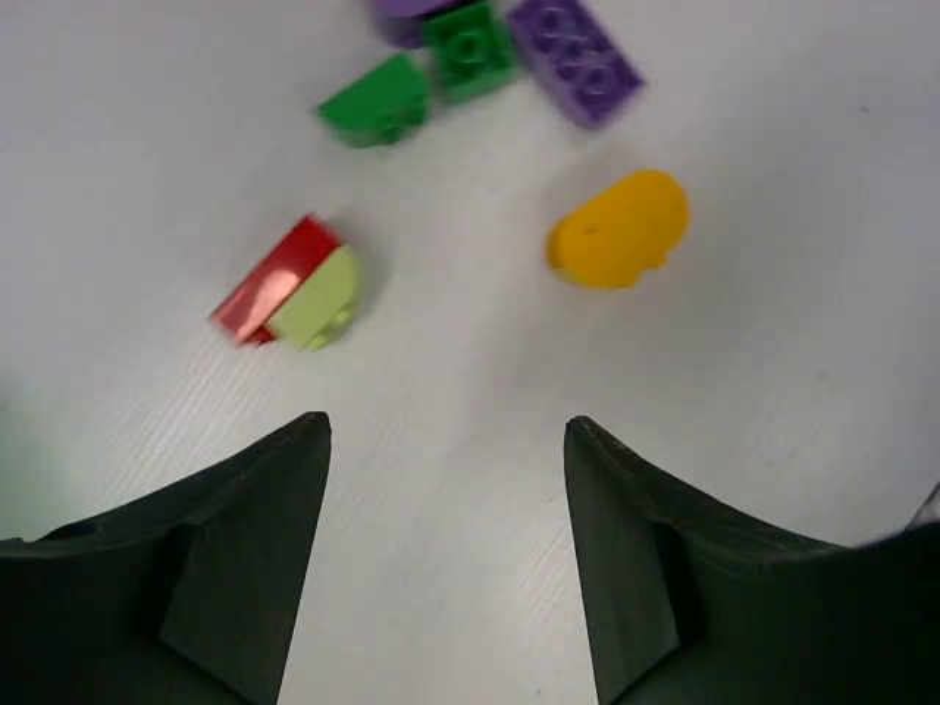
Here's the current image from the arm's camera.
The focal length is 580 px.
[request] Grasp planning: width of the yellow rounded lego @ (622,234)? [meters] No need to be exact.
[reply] 0.04m
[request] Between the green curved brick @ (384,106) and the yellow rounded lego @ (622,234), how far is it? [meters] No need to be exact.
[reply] 0.12m
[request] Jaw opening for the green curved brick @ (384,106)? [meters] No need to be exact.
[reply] 0.04m
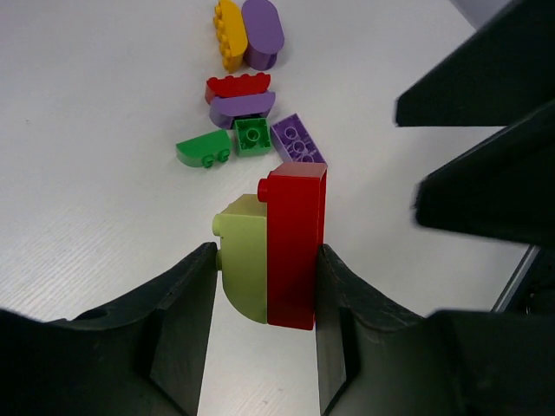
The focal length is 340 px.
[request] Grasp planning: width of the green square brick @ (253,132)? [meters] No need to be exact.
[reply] 0.03m
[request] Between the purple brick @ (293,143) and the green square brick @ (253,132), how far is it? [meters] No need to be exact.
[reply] 0.04m
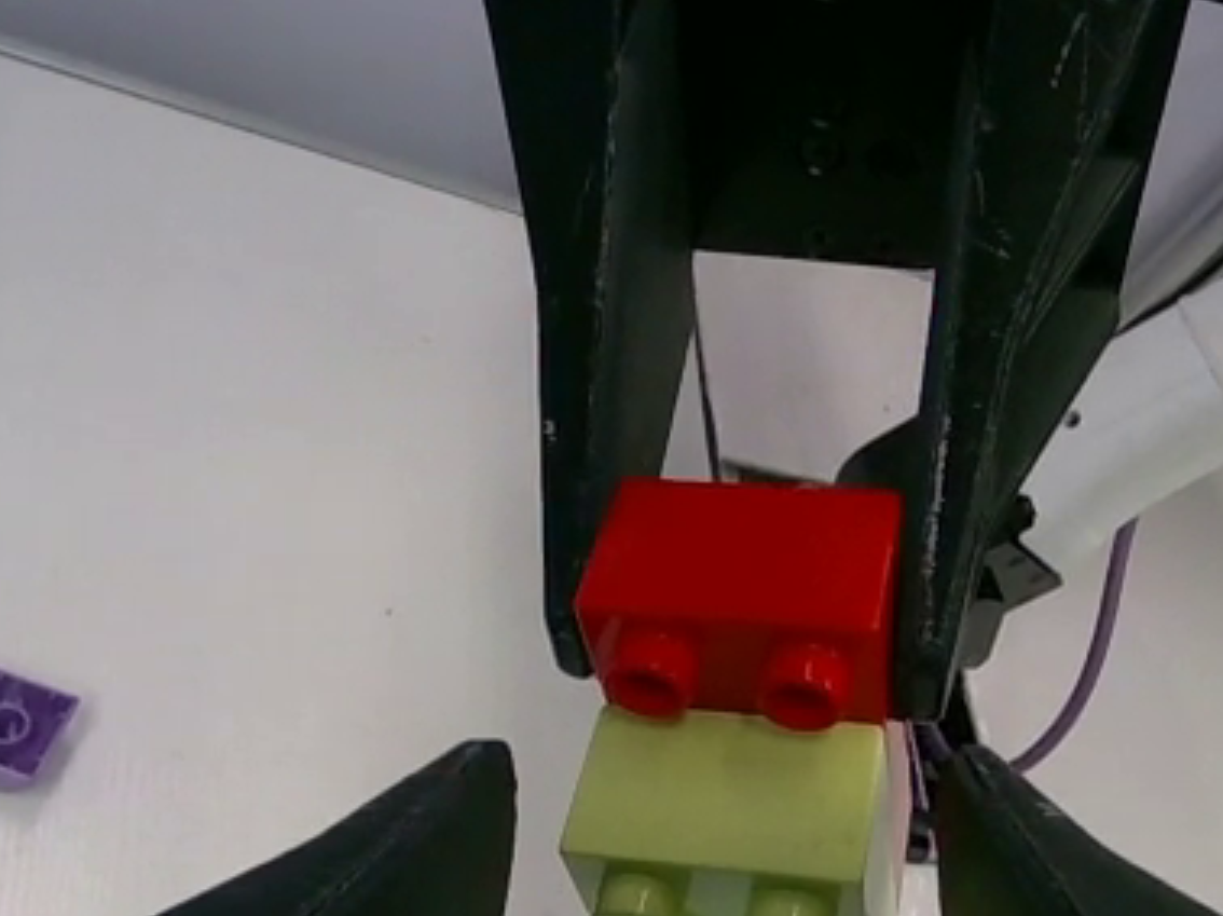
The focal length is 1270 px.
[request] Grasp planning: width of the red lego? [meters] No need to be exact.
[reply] 0.03m
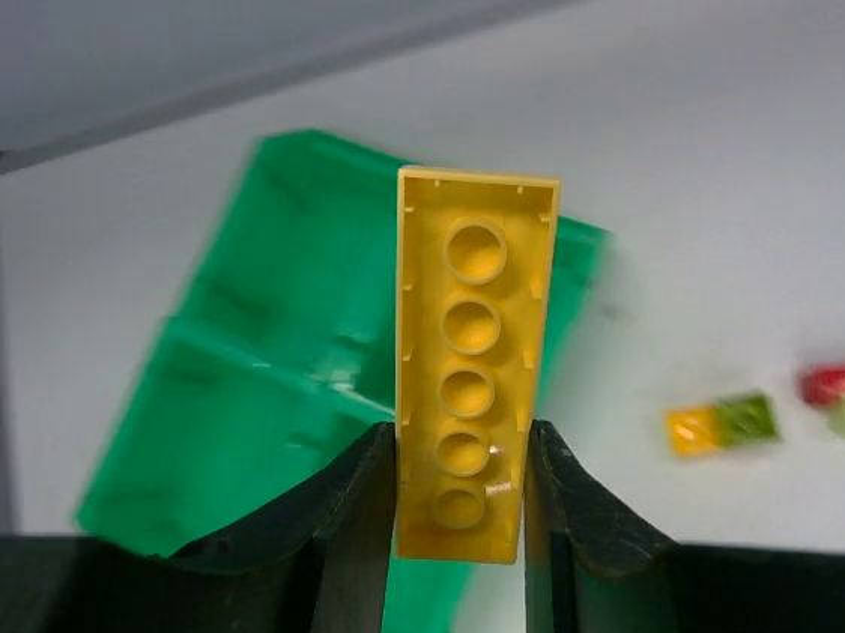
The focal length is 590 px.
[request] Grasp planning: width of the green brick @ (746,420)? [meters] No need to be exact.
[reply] 0.03m
